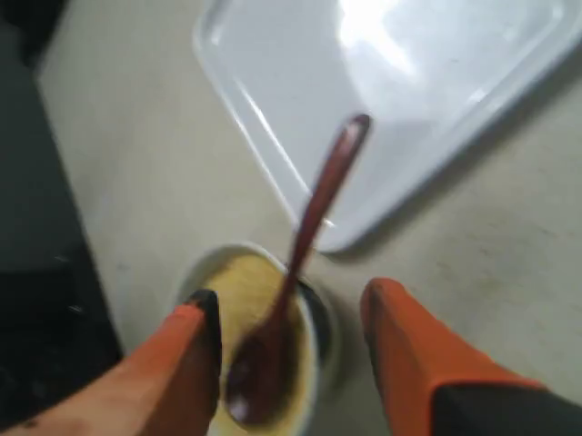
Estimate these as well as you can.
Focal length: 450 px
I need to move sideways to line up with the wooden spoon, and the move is 1.4 cm to the left.
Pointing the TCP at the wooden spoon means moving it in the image down.
